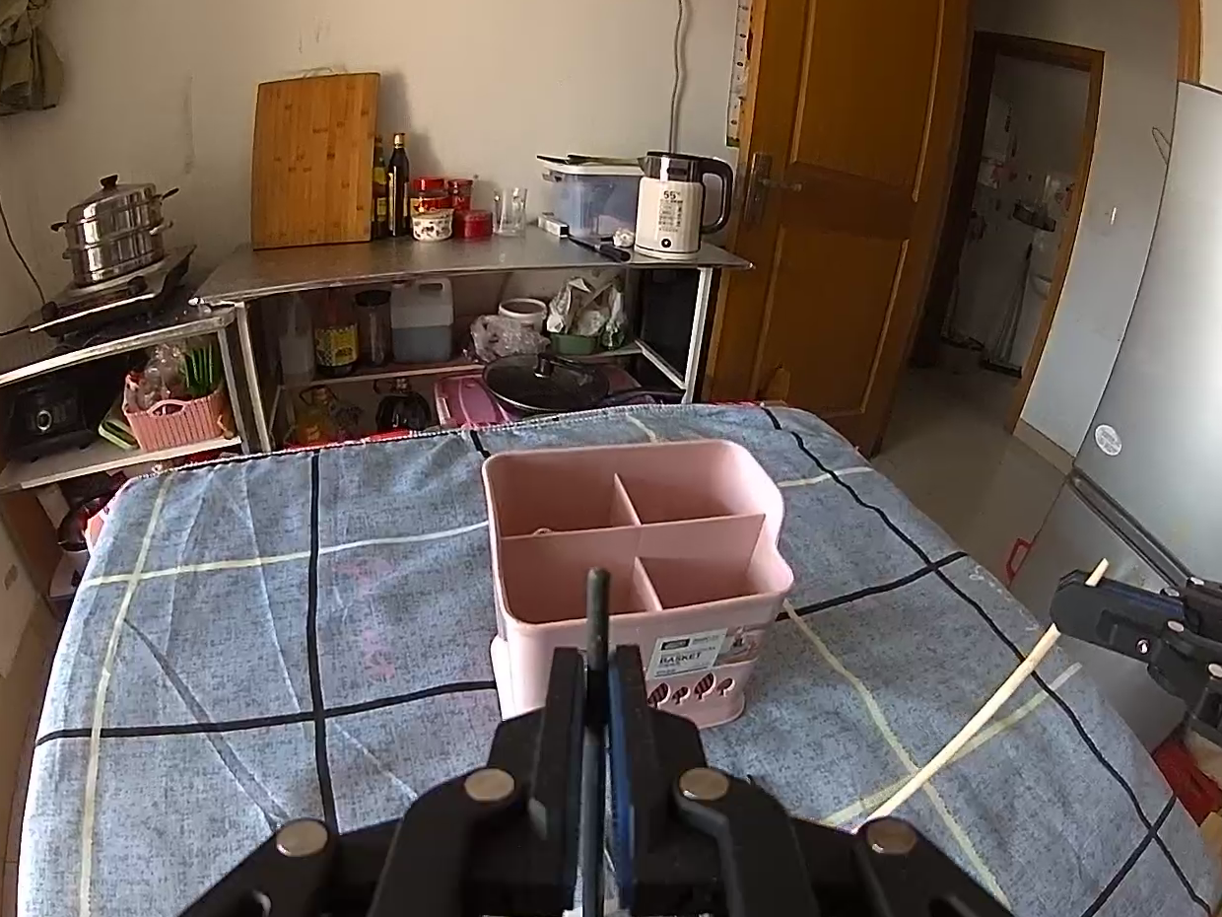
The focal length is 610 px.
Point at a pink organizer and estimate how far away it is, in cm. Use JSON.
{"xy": [636, 561], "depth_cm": 30.8}
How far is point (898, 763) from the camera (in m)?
0.318
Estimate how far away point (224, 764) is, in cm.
27.9
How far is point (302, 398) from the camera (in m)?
1.424
